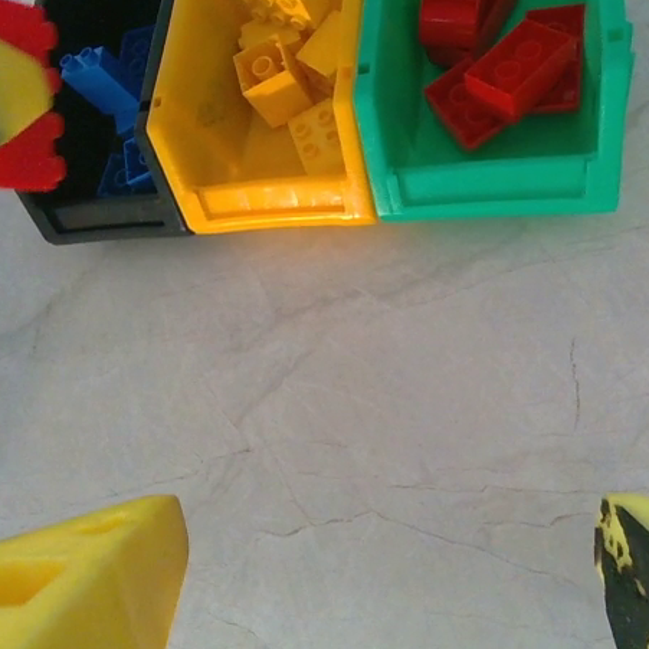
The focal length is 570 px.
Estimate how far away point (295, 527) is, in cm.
30.8
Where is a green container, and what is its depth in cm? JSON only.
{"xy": [551, 164], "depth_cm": 26.5}
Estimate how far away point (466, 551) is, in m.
0.276
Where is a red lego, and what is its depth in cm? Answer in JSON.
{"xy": [525, 64], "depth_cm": 28.3}
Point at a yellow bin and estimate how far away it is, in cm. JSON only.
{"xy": [241, 186], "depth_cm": 32.0}
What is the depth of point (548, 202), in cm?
27.3
